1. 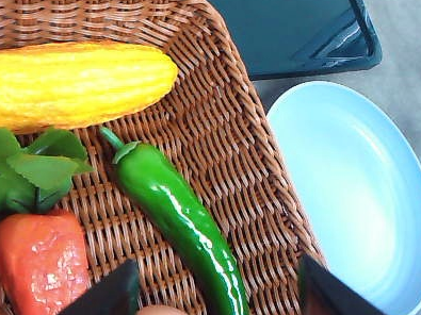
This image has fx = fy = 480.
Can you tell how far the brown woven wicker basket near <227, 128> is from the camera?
31.5cm from the camera.
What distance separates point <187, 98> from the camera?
Around 33.0cm.
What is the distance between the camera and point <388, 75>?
The depth is 52.2cm.
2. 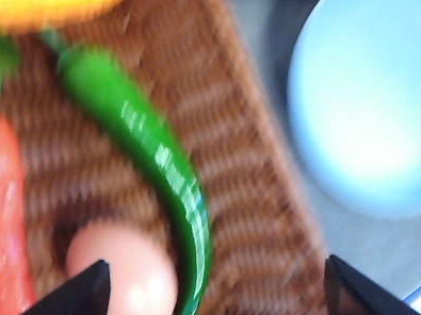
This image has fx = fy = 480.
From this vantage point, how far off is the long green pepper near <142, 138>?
The long green pepper near <142, 138> sits about 25.2cm away.
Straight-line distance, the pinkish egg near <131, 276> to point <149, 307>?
Estimated: 1.7cm.
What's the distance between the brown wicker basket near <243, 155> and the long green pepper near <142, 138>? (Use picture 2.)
Close to 6.0cm.
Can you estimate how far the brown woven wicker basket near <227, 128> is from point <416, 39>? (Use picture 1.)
Somewhere around 37.9cm.
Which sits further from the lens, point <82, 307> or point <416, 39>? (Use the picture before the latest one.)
It's point <416, 39>.
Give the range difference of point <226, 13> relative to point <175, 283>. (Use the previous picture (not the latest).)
11.5cm, approximately.
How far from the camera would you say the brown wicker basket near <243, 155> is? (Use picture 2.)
About 27.6cm.
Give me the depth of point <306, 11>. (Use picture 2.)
Approximately 40.4cm.
